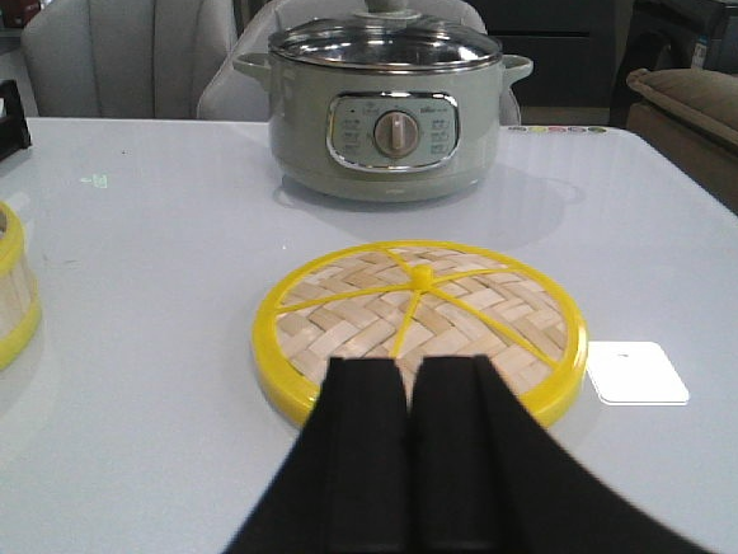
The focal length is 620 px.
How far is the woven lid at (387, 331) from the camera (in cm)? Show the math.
Real size ≈ 21.4 cm
Edge pixels: (254, 331), (584, 332)
Size in the image = √((584 - 254)² + (332 - 331)²) = 330 px
Depth = focal length × real size / size in the image = 620 × 21.4 / 330 = 40.2 cm
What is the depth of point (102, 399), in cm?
37.0
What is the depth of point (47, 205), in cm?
60.3
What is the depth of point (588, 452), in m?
0.345
